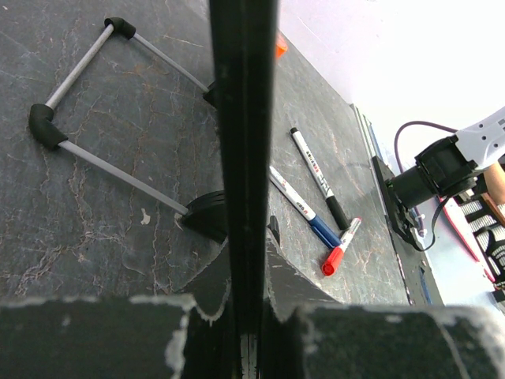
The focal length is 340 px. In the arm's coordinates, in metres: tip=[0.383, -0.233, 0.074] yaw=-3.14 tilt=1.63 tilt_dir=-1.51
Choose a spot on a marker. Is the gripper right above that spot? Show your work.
Marker: at (334, 205)
Going straight down, the gripper lands at: (168, 291)
Offset right in the picture ≈ 0.187 m
Offset up in the picture ≈ 0.174 m
Picture right, in the arm's axes = (cos(yaw), sin(yaw)) = (cos(-3.14), sin(-3.14)) = (-1.000, -0.002)
Picture up, in the arm's axes = (-sin(yaw), cos(yaw)) = (0.002, -1.000)
Move = offset right × picture right + offset up × picture up = 0.187 × (-1.000, -0.002) + 0.174 × (0.002, -1.000) = (-0.187, -0.174) m
Goal = tip + move = (0.383, -0.233) + (-0.187, -0.174) = (0.196, -0.407) m
Length of the move = √((-0.187)² + (-0.174)²) = 0.255 m
Lined up (within 0.02 m)? 0.255 ≥ 0.02, so no
